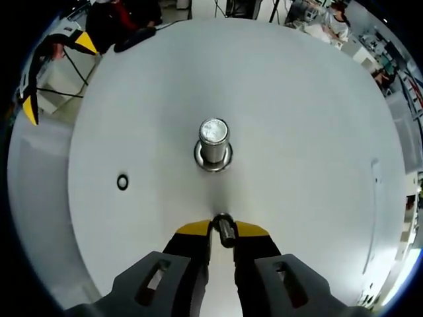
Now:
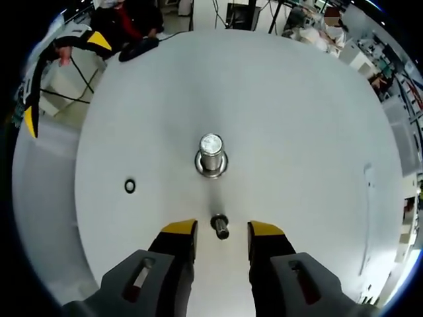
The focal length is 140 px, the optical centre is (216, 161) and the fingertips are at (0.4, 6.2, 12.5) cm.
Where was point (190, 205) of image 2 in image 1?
[190, 203]
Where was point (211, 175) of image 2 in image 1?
[213, 168]
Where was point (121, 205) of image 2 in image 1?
[115, 203]
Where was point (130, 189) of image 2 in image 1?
[123, 186]
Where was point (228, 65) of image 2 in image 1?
[229, 53]
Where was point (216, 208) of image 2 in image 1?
[219, 206]
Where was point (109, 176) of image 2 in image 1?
[103, 171]
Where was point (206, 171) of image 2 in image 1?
[207, 164]
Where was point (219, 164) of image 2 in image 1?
[223, 155]
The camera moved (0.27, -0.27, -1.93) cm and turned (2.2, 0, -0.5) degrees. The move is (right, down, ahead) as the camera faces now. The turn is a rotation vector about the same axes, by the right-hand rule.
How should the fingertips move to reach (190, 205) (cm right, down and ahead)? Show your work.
In image 1: (190, 203)
Lens distortion: small
With the camera's turn undone = (190, 203) rotated by (-2.2, 0, 0.5) degrees = (189, 209)
Parallax in y = 209 - 205 = 4 px, too small to triangulate
Depth ≈ 15.6 cm
Right of the camera ≈ -3.0 cm
Down from the camera ≈ 5.1 cm
From the fingertips = (right, down, depth) - fingertips = (-3.0, 5.1, 15.6) - (0.4, 6.2, 12.5) = (-3.4, -1.1, 3.1) cm
Would closing now pinch that exact spot? no
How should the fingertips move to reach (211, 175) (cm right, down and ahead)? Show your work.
In image 1: (213, 168)
Lens distortion: small
With the camera's turn undone = (213, 168) rotated by (-2.2, 0, 0.5) degrees = (213, 173)
Parallax in x = 213 - 211 = 2 px, too small to triangulate
Depth ≈ 14.9 cm
Right of the camera = (x - centre x) × depth / focal length = (211 - 216) × 14.9 / 140 = -0.5 cm
Down from the camera = (y - centre y) × depth / focal length = (175 - 161) × 14.9 / 140 = 1.5 cm
From the fingertips = (right, down, depth) - fingertips = (-0.5, 1.5, 14.9) - (0.4, 6.2, 12.5) = (-0.9, -4.7, 2.4) cm
Would closing now pinch that exact spot? no
